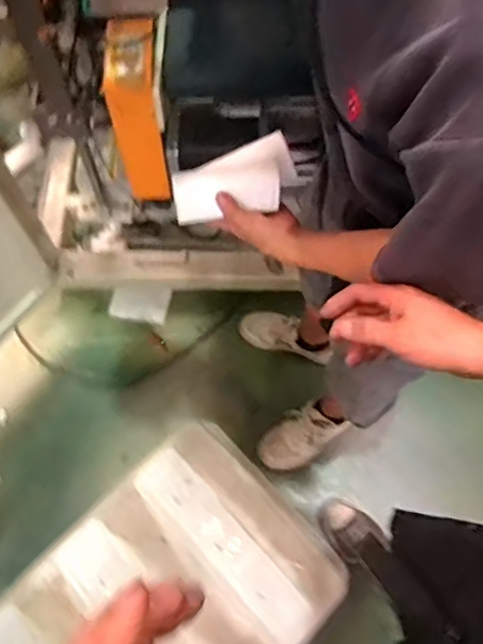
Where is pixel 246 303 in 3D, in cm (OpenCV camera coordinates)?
(1.0, -5.6, 165.1)

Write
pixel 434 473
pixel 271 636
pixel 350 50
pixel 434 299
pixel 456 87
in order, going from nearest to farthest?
pixel 456 87 < pixel 350 50 < pixel 434 299 < pixel 271 636 < pixel 434 473

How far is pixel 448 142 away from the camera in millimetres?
388

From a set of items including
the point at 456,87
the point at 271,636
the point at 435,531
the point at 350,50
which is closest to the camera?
the point at 456,87

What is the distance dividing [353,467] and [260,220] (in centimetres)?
99.4

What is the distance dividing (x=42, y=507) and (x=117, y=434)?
0.257m

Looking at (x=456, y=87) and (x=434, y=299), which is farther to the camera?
(x=434, y=299)

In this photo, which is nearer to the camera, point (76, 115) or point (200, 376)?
point (76, 115)

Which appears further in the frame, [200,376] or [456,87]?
[200,376]

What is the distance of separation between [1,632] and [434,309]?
928 millimetres

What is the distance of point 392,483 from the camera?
1563mm

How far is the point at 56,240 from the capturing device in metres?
1.622

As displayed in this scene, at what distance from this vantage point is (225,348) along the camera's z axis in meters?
1.618

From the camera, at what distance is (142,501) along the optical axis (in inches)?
43.38

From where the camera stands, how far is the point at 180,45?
38.19 inches

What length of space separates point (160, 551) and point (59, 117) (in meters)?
0.833

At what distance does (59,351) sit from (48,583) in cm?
65.7

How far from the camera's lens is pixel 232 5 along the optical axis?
3.304 ft

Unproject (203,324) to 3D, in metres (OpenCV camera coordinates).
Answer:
(-0.112, 0.003, 1.644)

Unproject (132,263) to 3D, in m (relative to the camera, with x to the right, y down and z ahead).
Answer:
(-0.292, -0.158, 1.515)

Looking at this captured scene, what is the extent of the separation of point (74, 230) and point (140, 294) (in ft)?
0.936

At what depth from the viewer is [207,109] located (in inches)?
42.38

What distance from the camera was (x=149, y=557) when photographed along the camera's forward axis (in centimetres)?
106.6
